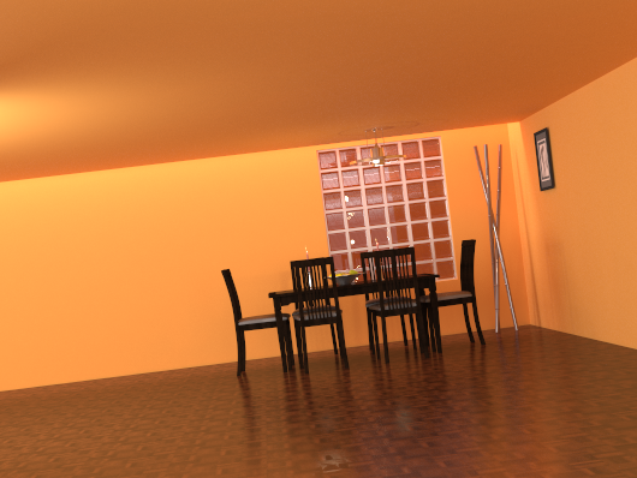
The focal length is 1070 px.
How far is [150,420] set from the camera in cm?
601

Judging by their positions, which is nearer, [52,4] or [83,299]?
[52,4]

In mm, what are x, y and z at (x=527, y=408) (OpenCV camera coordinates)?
(961, 783, 4872)

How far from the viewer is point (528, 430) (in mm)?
4338

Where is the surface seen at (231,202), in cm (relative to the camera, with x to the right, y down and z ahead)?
(-74, -31, 914)

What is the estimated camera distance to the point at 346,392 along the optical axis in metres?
6.23

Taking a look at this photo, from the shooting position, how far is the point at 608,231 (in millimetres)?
6886

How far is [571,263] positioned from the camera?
307 inches

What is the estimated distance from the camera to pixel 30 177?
28.0 feet

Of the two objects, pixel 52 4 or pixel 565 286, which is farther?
pixel 565 286

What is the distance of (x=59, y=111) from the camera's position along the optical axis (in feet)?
18.1

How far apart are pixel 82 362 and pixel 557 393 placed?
498 centimetres

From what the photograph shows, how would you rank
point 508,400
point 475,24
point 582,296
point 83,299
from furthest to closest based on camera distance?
point 83,299
point 582,296
point 508,400
point 475,24

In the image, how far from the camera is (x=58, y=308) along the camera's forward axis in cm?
904

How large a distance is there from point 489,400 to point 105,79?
2.40 m

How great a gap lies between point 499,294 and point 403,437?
4.59m

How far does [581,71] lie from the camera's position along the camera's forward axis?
251 inches

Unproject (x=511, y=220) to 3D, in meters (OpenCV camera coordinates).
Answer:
(1.67, -0.16, 9.25)

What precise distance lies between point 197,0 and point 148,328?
5779 mm

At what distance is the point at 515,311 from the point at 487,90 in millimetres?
3046

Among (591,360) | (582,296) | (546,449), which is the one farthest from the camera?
(582,296)

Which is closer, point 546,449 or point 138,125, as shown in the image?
point 546,449

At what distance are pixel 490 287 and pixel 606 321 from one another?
215cm
